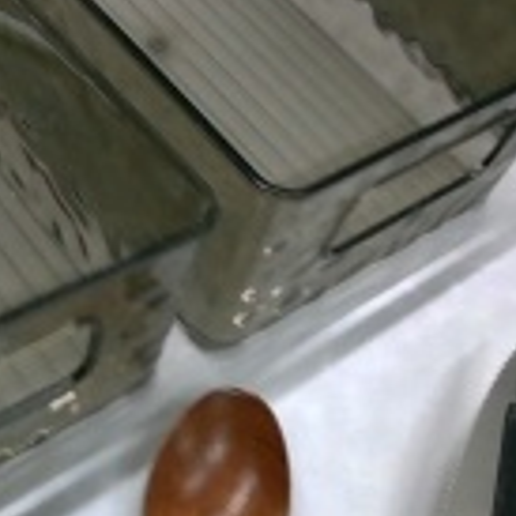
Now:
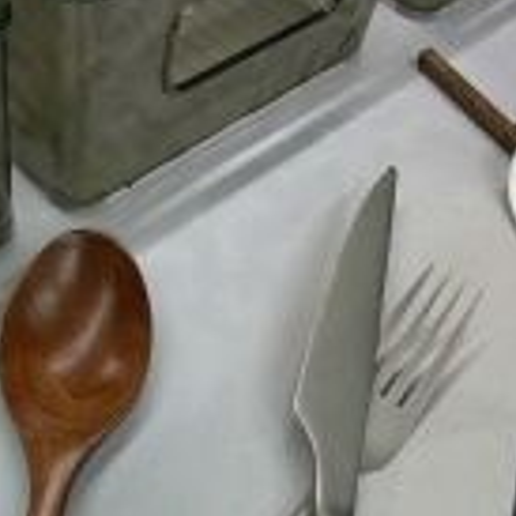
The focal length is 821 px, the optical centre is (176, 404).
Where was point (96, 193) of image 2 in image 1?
[236, 337]
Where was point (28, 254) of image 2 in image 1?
[167, 395]
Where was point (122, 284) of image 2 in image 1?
[268, 457]
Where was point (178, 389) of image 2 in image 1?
out of view
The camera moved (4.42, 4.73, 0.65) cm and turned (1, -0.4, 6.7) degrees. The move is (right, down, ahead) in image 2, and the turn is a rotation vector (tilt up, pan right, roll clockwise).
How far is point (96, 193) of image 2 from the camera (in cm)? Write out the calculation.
In image 1: (236, 337)
Lens distortion: small
With the camera's turn undone = (236, 337) rotated by (-1, 0.4, -6.7) degrees = (234, 344)
Disparity in y = 344 - 193 = 151 px
Pixels from centre = 344 - 404 = -60 px
Depth = (focal length * move down - pixels from centre * move ahead) / disparity = (821 * 4.73 - (-60) * 0.65) / 151 = (3883.33 - (-39)) / 151 = 3922.33 / 151 = 26.0 cm
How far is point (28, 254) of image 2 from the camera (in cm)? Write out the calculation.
In image 1: (167, 395)
Lens distortion: small
With the camera's turn undone = (167, 395) rotated by (-1, 0.4, -6.7) degrees = (173, 410)
Disparity in y = 410 - 254 = 156 px
Pixels from centre = 410 - 404 = 6 px
Depth = (focal length * move down - pixels from centre * move ahead) / disparity = (821 * 4.73 - 6 * 0.65) / 156 = (3883.33 - 3.9) / 156 = 3879.43 / 156 = 24.9 cm
